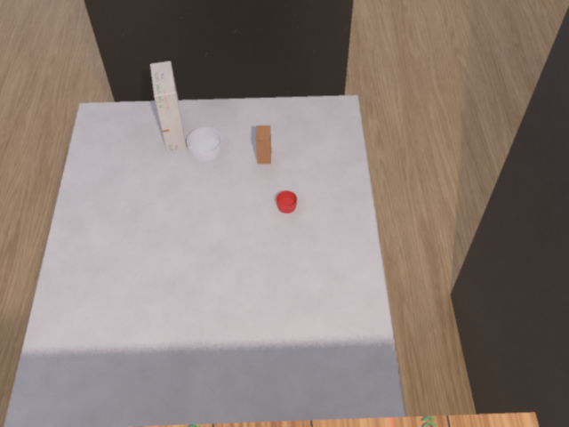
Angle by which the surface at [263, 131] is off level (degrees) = 0
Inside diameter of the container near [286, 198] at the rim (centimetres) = 3.4
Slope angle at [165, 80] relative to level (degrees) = 0
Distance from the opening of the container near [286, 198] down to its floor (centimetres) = 1.6
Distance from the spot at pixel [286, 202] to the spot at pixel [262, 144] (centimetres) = 11.1
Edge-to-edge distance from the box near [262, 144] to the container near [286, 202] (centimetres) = 8.2
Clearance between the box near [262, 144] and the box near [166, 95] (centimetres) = 13.3
